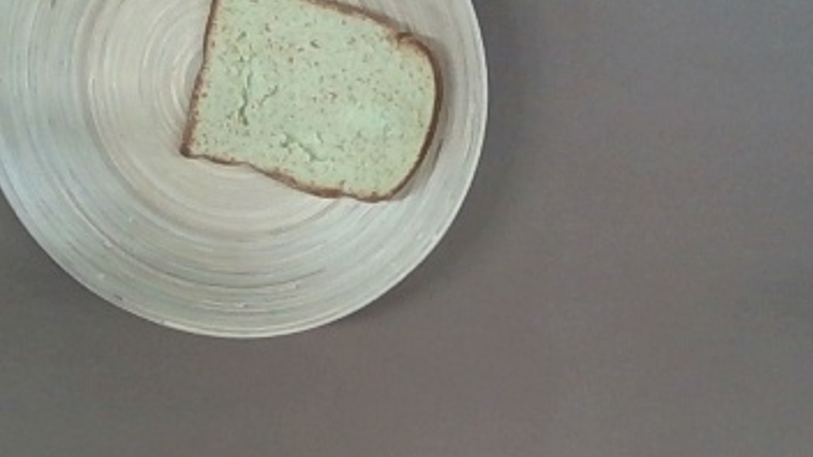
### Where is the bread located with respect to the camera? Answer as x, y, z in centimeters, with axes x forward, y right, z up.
(52.0, -5.4, 6.5)

